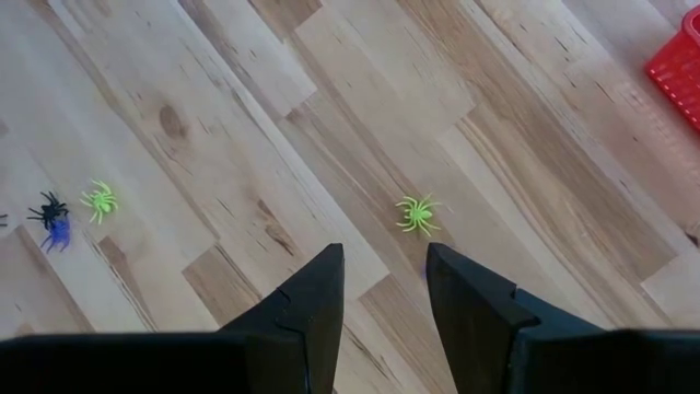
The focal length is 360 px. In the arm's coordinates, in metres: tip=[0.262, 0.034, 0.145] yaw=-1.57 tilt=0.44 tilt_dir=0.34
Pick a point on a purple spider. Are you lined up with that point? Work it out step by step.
Purple spider: pixel (59, 231)
Going straight down, the gripper lands at: (402, 233)
Gap right in the picture: about -0.283 m
Gap up in the picture: about -0.002 m
Picture right, in the arm's axes = (cos(yaw), sin(yaw)) = (cos(-1.57), sin(-1.57)) = (0.001, -1.000)
Picture up, in the arm's axes = (-sin(yaw), cos(yaw)) = (1.000, 0.001)
Move = gap right * picture right + gap up * picture up = -0.283 * (0.001, -1.000) + (-0.002) * (1.000, 0.001) = (-0.002, 0.283) m
Goal = tip + move = (0.262, 0.034) + (-0.002, 0.283) = (0.260, 0.317) m
Distance to move = sqrt((-0.002)^2 + 0.283^2) = 0.283 m
Lined up (within 0.02 m)? 0.283 >= 0.02, so no
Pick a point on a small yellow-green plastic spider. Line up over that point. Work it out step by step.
Small yellow-green plastic spider: pixel (101, 201)
Going straight down, the gripper lands at: (402, 233)
Gap right in the picture: about -0.245 m
Gap up in the picture: about 0.023 m
Picture right, in the arm's axes = (cos(yaw), sin(yaw)) = (cos(-1.57), sin(-1.57)) = (0.001, -1.000)
Picture up, in the arm's axes = (-sin(yaw), cos(yaw)) = (1.000, 0.001)
Move = gap right * picture right + gap up * picture up = -0.245 * (0.001, -1.000) + 0.023 * (1.000, 0.001) = (0.023, 0.245) m
Goal = tip + move = (0.262, 0.034) + (0.023, 0.245) = (0.285, 0.279) m
Distance to move = sqrt(0.023^2 + 0.245^2) = 0.246 m
Lined up before the move (within 0.02 m)? 0.246 >= 0.02, so no
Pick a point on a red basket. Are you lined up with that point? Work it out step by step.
Red basket: pixel (672, 69)
Going straight down, the gripper lands at: (402, 233)
Gap right in the picture: about 0.178 m
Gap up in the picture: about 0.110 m
Picture right, in the arm's axes = (cos(yaw), sin(yaw)) = (cos(-1.57), sin(-1.57)) = (0.001, -1.000)
Picture up, in the arm's axes = (-sin(yaw), cos(yaw)) = (1.000, 0.001)
Move = gap right * picture right + gap up * picture up = 0.178 * (0.001, -1.000) + 0.110 * (1.000, 0.001) = (0.110, -0.178) m
Goal = tip + move = (0.262, 0.034) + (0.110, -0.178) = (0.372, -0.144) m
Distance to move = sqrt(0.110^2 + (-0.178)^2) = 0.209 m
Lined up (within 0.02 m)? 0.209 >= 0.02, so no
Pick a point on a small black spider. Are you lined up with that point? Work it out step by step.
Small black spider: pixel (51, 209)
Going straight down, the gripper lands at: (402, 233)
Gap right in the picture: about -0.291 m
Gap up in the picture: about 0.017 m
Picture right, in the arm's axes = (cos(yaw), sin(yaw)) = (cos(-1.57), sin(-1.57)) = (0.001, -1.000)
Picture up, in the arm's axes = (-sin(yaw), cos(yaw)) = (1.000, 0.001)
Move = gap right * picture right + gap up * picture up = -0.291 * (0.001, -1.000) + 0.017 * (1.000, 0.001) = (0.017, 0.291) m
Goal = tip + move = (0.262, 0.034) + (0.017, 0.291) = (0.279, 0.325) m
Distance to move = sqrt(0.017^2 + 0.291^2) = 0.291 m
Lined up (within 0.02 m)? 0.291 >= 0.02, so no
